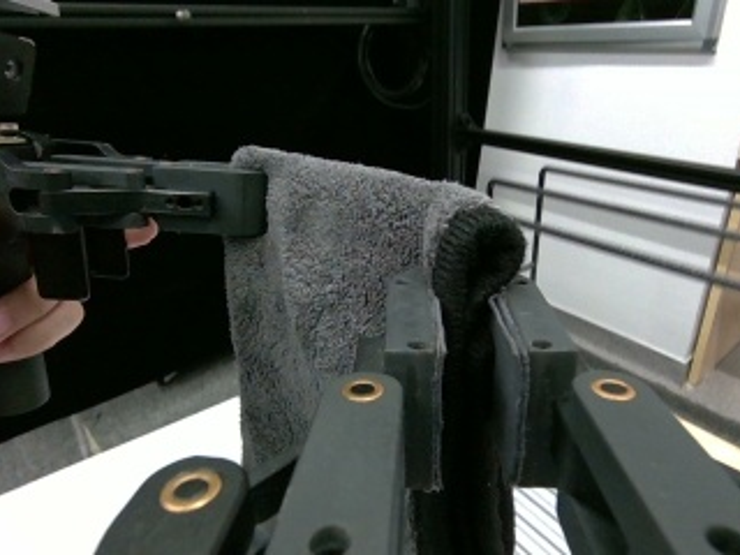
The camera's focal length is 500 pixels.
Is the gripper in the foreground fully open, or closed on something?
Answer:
Closed on something
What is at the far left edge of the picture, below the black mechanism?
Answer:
It is part of a person's hand, with the fingers showing.
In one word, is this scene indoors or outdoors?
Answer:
Indoors
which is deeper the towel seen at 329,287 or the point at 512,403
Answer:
The towel seen at 329,287
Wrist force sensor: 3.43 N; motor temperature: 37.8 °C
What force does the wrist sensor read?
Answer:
The wrist force sensor reads 3.43 N.
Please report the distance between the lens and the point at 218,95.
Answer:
124.1 centimeters
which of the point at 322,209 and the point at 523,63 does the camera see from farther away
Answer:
The point at 523,63
